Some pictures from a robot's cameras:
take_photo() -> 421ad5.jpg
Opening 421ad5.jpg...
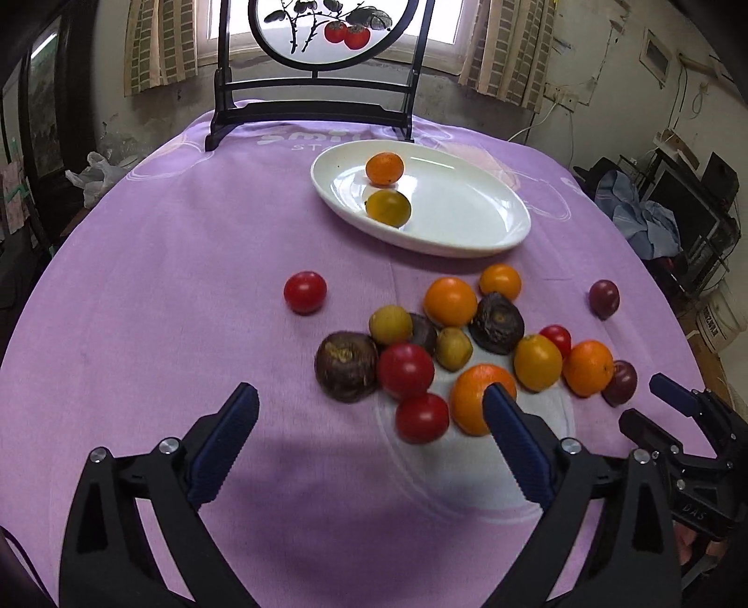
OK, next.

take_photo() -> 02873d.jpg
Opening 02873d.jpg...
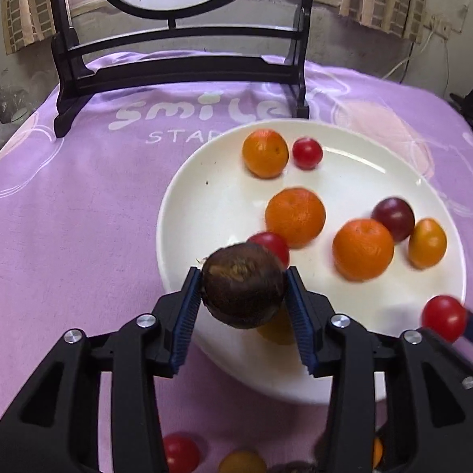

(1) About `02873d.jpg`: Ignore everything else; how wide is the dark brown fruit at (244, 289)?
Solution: 3.8 centimeters.
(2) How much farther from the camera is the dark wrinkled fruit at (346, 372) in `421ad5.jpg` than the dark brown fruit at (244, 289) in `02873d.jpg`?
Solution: 5.6 centimeters.
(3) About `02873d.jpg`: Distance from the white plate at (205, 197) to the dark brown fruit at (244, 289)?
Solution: 11.7 centimeters.
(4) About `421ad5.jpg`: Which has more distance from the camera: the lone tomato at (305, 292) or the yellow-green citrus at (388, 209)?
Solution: The yellow-green citrus.
